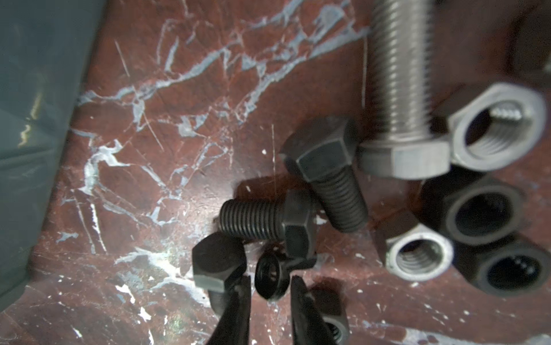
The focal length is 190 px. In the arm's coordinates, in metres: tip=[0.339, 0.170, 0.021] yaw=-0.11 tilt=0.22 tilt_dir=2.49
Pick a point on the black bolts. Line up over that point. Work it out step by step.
Black bolts: at (253, 220)
Going straight down, the gripper lands at: (266, 284)
Gap right in the picture ≈ -0.005 m
Gap up in the picture ≈ 0.036 m
Picture right, in the arm's axes = (cos(yaw), sin(yaw)) = (cos(-0.11), sin(-0.11)) = (0.994, -0.110)
Picture up, in the arm's axes = (-sin(yaw), cos(yaw)) = (0.110, 0.994)
Move = gap right · picture right + gap up · picture up = -0.005 · (0.994, -0.110) + 0.036 · (0.110, 0.994) = (-0.001, 0.036) m
Goal = tip + move = (0.339, 0.170) + (-0.001, 0.036) = (0.338, 0.206) m
Length of the move = √((-0.001)² + 0.036²) = 0.036 m
Lined up before moving (within 0.02 m)? 0.036 ≥ 0.02, so no
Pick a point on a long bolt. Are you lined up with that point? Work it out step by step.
Long bolt: at (399, 75)
Going straight down, the gripper lands at: (266, 284)
Gap right in the picture ≈ 0.039 m
Gap up in the picture ≈ 0.086 m
Picture right, in the arm's axes = (cos(yaw), sin(yaw)) = (cos(-0.11), sin(-0.11)) = (0.994, -0.110)
Picture up, in the arm's axes = (-sin(yaw), cos(yaw)) = (0.110, 0.994)
Move = gap right · picture right + gap up · picture up = 0.039 · (0.994, -0.110) + 0.086 · (0.110, 0.994) = (0.048, 0.081) m
Goal = tip + move = (0.339, 0.170) + (0.048, 0.081) = (0.387, 0.251) m
Length of the move = √(0.048² + 0.081²) = 0.094 m
Lined up (within 0.02 m)? 0.094 ≥ 0.02, so no
